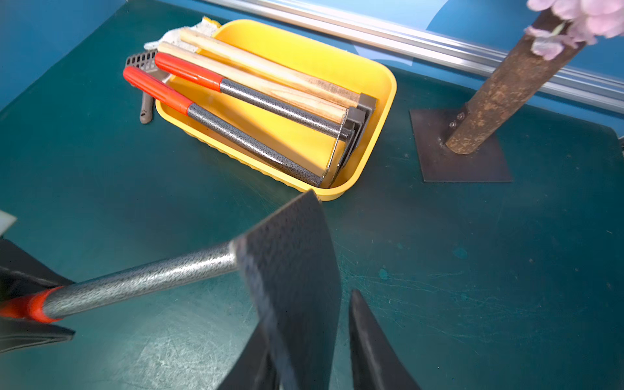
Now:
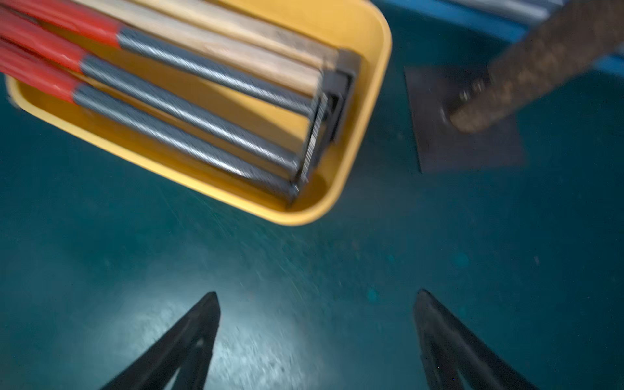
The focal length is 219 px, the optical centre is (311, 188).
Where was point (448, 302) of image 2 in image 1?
[451, 287]
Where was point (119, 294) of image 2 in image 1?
[188, 254]
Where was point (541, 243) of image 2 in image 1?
[534, 245]
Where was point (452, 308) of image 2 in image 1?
[454, 292]
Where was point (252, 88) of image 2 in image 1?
[299, 116]
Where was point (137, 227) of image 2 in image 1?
[207, 208]
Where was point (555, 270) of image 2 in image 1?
[550, 270]
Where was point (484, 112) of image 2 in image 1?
[468, 136]
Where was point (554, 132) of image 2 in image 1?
[537, 158]
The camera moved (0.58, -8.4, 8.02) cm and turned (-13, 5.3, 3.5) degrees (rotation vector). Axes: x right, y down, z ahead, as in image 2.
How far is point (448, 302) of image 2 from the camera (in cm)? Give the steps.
Match in image 1: (451, 287)
Lens distortion: small, but non-square pixels can throw off triangulation
Depth by eye ≈ 26.2 cm
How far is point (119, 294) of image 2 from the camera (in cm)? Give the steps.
Match in image 1: (188, 254)
Lens distortion: small
Corrected for the turn = (188, 254) rotated by (13, -5.3, -3.5) degrees = (169, 213)
Parallax in y = 213 - 294 = -81 px
Pixels from centre = 213 - 188 = 25 px
Depth = (focal length · move down - pixels from centre · move ahead) / parallax = (219 · (-8.4) - 25 · 8.02) / (-81) = (-1839.6 - 200.5) / (-81) = -2040.1 / (-81) = 25.2 cm
